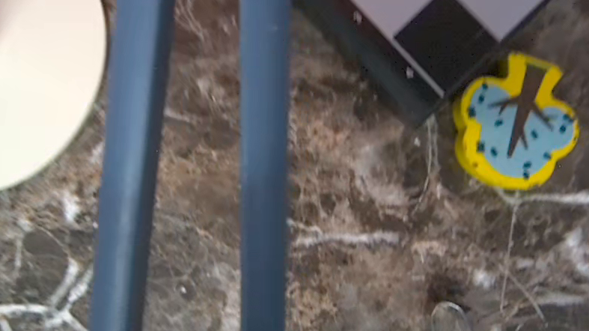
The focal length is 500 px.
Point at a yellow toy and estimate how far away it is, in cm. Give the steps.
Pixel: (517, 128)
Edges: (473, 175), (559, 69)
Size in the image = sqrt((559 - 473)^2 + (175 - 69)^2) = 136 px
True size: about 5.9 cm
Depth = focal length * true size / size in the image = 500 * 5.9 / 136 = 21.7 cm
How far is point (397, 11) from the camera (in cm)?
22.0
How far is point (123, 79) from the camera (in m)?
0.071
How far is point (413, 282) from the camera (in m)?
0.231
